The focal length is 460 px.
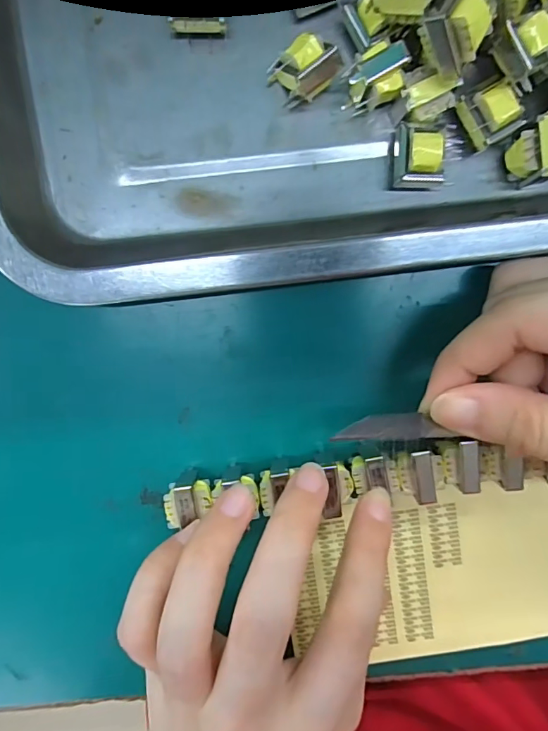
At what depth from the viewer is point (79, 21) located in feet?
0.536

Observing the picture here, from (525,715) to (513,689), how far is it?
13mm

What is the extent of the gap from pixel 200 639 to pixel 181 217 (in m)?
0.140

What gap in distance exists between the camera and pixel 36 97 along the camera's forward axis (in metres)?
0.166

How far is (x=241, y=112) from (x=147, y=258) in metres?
0.064

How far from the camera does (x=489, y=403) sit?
14.0 centimetres

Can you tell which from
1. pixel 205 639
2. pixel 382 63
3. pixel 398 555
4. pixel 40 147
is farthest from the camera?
pixel 398 555

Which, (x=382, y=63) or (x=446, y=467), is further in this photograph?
(x=446, y=467)

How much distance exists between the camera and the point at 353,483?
172 mm

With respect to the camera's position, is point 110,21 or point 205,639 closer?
point 205,639

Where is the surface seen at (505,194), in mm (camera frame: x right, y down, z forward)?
(88, -65, 175)

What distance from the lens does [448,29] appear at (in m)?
0.135

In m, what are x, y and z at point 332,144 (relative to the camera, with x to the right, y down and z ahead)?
(0.022, -0.083, 0.172)

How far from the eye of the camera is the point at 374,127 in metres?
0.171

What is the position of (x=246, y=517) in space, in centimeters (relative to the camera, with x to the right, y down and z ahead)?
(-0.8, 4.6, 14.1)

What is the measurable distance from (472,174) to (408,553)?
0.154 meters

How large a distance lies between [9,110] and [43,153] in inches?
0.67

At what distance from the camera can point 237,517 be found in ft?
0.457

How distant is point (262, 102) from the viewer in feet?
0.552

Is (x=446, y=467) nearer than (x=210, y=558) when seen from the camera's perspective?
No

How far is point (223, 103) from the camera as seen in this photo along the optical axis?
0.169 m

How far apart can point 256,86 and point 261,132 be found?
0.016 m

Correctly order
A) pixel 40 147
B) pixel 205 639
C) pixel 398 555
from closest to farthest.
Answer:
pixel 205 639, pixel 40 147, pixel 398 555
